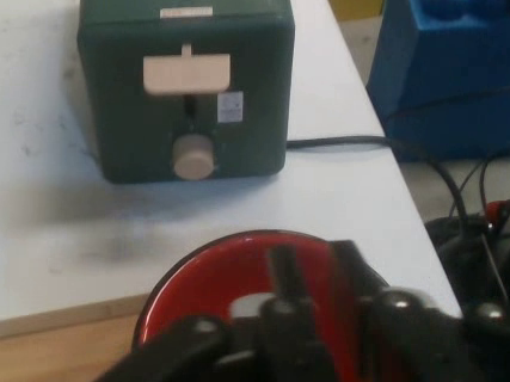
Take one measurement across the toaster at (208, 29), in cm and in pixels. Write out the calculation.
Physical size ≈ 12.4 cm
Endpoints: (78, 29), (294, 29)
Size in the image = 294 - 78 = 216 px
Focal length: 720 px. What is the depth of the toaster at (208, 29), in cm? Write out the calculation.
Depth = focal length · physical size / size in the image = 720 · 12.4 / 216 = 41.3 cm
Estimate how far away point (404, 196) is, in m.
0.520
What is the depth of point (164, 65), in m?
0.414
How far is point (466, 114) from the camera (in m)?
1.099
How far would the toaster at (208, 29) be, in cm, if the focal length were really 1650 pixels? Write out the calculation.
Depth = focal length · physical size / size in the image = 1650 · 12.4 / 216 = 94.7 cm
